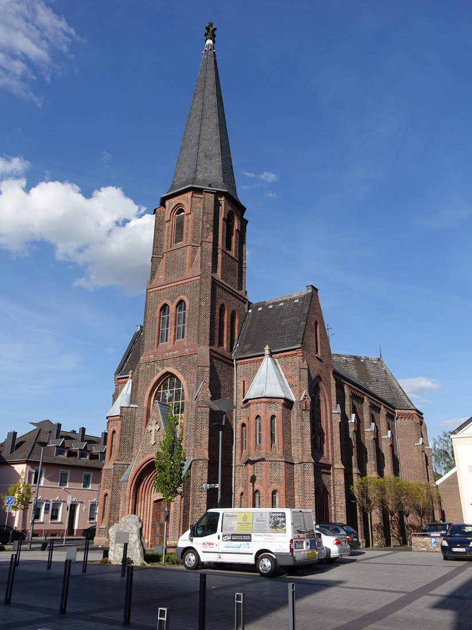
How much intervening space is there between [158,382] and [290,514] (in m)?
15.9

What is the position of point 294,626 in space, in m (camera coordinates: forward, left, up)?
(7.49, -0.83, -4.44)

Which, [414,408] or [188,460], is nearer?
[188,460]

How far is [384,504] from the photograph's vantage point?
3291 cm

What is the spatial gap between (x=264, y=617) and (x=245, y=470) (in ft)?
58.5

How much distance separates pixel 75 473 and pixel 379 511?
28.3 m

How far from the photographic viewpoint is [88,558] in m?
23.8

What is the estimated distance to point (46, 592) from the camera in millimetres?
13360

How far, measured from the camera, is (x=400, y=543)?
36.0 metres

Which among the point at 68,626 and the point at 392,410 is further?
the point at 392,410

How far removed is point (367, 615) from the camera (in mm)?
10361

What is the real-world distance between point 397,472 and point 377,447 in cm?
453

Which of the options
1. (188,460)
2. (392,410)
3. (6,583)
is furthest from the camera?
(392,410)

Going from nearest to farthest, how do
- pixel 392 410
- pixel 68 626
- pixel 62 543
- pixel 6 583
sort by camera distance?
pixel 68 626 → pixel 6 583 → pixel 62 543 → pixel 392 410

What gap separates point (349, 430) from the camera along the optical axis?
35.4 m

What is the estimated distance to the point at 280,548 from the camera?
53.9ft

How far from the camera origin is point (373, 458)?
3825 centimetres

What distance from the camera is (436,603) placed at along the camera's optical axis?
458 inches

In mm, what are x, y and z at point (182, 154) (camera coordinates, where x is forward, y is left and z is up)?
(36992, 3778, 11410)

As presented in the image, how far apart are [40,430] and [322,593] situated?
41.8 m

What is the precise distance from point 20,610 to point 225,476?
59.4 feet

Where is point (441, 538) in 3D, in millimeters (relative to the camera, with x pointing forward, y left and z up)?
(26445, -10457, -11338)

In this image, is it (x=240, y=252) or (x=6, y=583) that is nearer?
(x=6, y=583)
